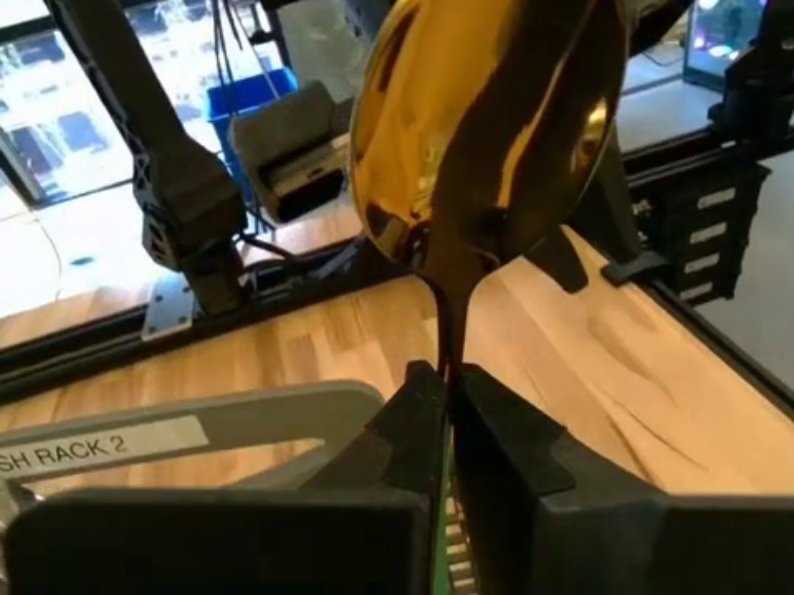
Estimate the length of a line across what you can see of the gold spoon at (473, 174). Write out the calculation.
Physical size ≈ 4.2 cm
Endpoints: (350, 138), (574, 205)
Size in the image = √((574 − 350)² + (205 − 138)²) = 234 px
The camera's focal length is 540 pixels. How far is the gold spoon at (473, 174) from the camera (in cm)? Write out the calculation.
Depth = focal length × physical size ÷ size in the image = 540 × 4.2 ÷ 234 = 9.7 cm
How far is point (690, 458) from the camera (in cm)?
33.1
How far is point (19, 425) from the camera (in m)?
0.486
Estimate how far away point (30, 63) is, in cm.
244.6
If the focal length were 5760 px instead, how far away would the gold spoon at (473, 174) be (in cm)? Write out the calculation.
Depth = focal length × physical size ÷ size in the image = 5760 × 4.2 ÷ 234 = 103.4 cm
